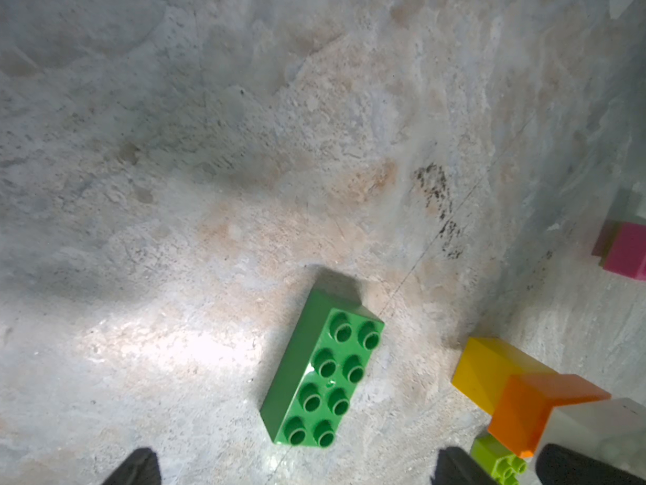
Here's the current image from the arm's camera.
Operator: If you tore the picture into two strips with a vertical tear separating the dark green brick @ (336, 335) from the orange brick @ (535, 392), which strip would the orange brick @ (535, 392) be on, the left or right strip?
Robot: Right
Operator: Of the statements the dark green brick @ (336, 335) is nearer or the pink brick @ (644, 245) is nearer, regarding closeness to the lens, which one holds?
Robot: The dark green brick is nearer
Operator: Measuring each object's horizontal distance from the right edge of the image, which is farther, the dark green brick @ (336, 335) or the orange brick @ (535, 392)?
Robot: The dark green brick
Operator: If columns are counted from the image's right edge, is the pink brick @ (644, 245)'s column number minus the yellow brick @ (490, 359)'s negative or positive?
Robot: Negative
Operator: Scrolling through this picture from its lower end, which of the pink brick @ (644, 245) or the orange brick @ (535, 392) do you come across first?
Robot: The orange brick
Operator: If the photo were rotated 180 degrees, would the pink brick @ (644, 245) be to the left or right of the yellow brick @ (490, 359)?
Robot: Left
